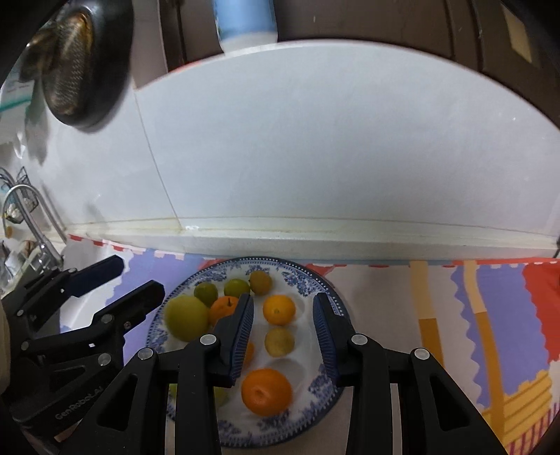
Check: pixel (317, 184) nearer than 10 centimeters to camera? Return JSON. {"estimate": false}
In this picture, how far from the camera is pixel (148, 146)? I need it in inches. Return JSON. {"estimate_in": 8.1}
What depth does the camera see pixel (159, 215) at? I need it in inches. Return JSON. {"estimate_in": 11.1}
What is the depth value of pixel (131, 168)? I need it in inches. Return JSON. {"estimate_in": 9.0}
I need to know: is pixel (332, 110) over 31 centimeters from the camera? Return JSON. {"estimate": false}
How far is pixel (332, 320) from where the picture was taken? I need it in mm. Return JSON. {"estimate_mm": 85}
